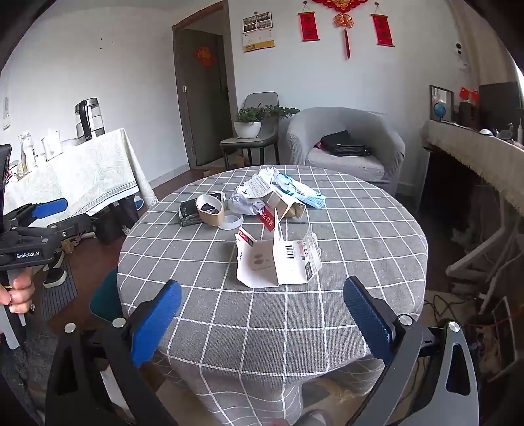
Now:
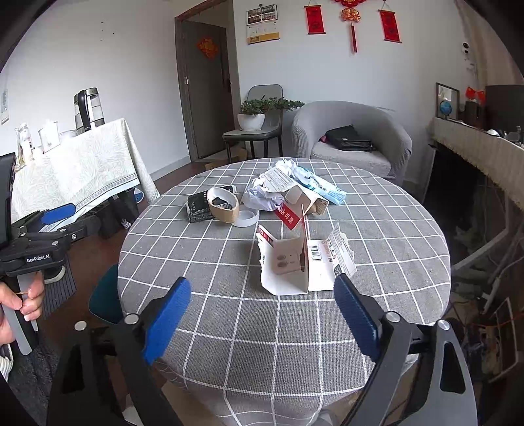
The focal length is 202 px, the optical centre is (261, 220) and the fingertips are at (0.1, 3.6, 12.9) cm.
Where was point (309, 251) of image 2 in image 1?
[284, 250]
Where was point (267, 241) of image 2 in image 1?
[246, 241]
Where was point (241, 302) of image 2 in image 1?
[221, 293]
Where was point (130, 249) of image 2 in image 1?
[128, 250]
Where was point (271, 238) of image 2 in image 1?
[250, 239]
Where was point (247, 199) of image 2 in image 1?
[231, 205]
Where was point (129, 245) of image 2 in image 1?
[128, 247]
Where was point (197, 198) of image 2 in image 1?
[189, 204]
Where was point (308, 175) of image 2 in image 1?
[287, 182]
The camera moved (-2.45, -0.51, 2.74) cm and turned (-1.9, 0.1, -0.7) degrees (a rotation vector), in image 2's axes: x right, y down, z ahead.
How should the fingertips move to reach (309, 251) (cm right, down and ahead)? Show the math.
Match in image 1: (284, 250)
Lens distortion: small
With the camera's turn undone = (284, 250) rotated by (1.9, -0.1, 0.7) degrees = (283, 243)
Parallax in x = 283 − 309 = -26 px
Pixels from centre = 283 − 261 = 22 px
Depth = (focal length × move right − pixels from centre × move ahead) ÷ parallax = (202 × (-2.45) − 22 × 2.74) ÷ (-26) = (-494.9 − 60.28) ÷ (-26) = -555.18 ÷ (-26) = 21.4 cm
Right of the camera = (x − centre x) × depth ÷ focal length = (309 − 261) × 21.4 ÷ 202 = 5.1 cm
Down from the camera = (y − centre y) × depth ÷ focal length = (251 − 220) × 21.4 ÷ 202 = 3.3 cm
From the fingertips = (right, down, depth) − fingertips = (5.1, 3.3, 21.4) − (0.1, 3.6, 12.9) = (5.0, -0.3, 8.5) cm
Would closing now pinch that exact spot? no
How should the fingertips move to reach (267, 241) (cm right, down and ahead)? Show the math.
Match in image 1: (246, 241)
Lens distortion: small
With the camera's turn undone = (246, 241) rotated by (1.9, -0.1, 0.7) degrees = (245, 234)
Parallax in x = 245 − 267 = -22 px
Pixels from centre = 245 − 261 = -16 px
Depth = (focal length × move right − pixels from centre × move ahead) ÷ parallax = (202 × (-2.45) − (-16) × 2.74) ÷ (-22) = (-494.9 − (-43.84)) ÷ (-22) = -451.06 ÷ (-22) = 20.5 cm
Right of the camera = (x − centre x) × depth ÷ focal length = (267 − 261) × 20.5 ÷ 202 = 0.6 cm
Down from the camera = (y − centre y) × depth ÷ focal length = (241 − 220) × 20.5 ÷ 202 = 2.1 cm
From the fingertips = (right, down, depth) − fingertips = (0.6, 2.1, 20.5) − (0.1, 3.6, 12.9) = (0.5, -1.5, 7.6) cm
Would closing now pinch that exact spot? no
